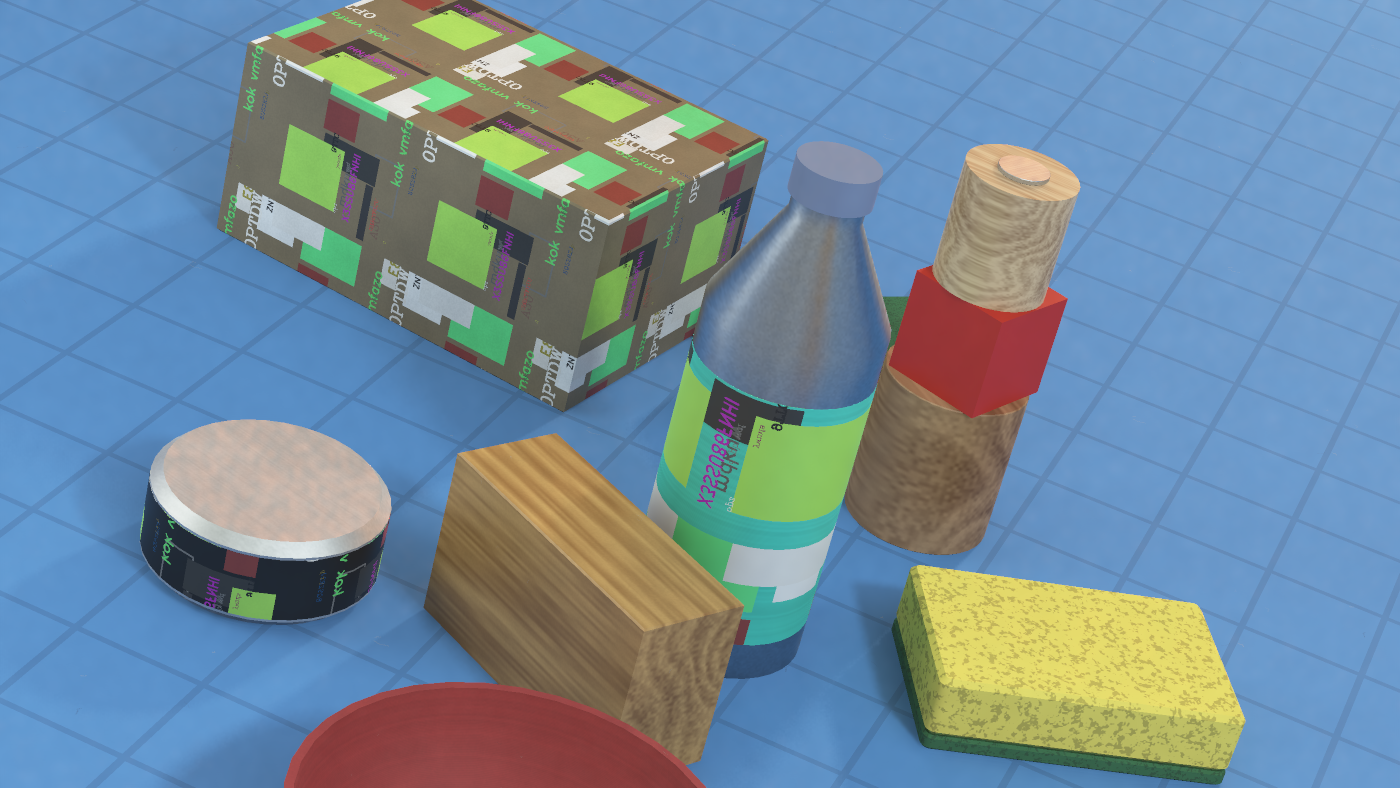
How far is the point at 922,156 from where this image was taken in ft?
4.988

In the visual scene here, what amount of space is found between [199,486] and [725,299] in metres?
0.194

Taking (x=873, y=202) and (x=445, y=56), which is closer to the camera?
(x=873, y=202)

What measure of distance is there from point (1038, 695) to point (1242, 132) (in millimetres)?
636

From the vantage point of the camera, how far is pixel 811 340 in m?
1.030

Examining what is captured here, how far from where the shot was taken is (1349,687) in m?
1.186

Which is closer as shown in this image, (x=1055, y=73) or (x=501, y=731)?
(x=501, y=731)

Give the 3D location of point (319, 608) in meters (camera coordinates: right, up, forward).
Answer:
(-0.132, -0.074, 1.061)

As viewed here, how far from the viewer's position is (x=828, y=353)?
1032mm

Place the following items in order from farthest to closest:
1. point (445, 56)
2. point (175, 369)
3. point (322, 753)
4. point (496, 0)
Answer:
point (496, 0)
point (445, 56)
point (175, 369)
point (322, 753)

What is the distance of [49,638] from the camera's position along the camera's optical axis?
40.42 inches

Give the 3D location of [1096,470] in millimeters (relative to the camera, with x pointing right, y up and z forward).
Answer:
(166, -32, 1288)

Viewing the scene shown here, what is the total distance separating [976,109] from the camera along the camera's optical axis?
1586 mm

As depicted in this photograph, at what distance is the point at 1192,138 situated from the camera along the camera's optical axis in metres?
1.618

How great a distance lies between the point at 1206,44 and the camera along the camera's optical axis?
1.740m

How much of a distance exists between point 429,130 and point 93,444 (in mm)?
190

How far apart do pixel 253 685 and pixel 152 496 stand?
0.080 metres
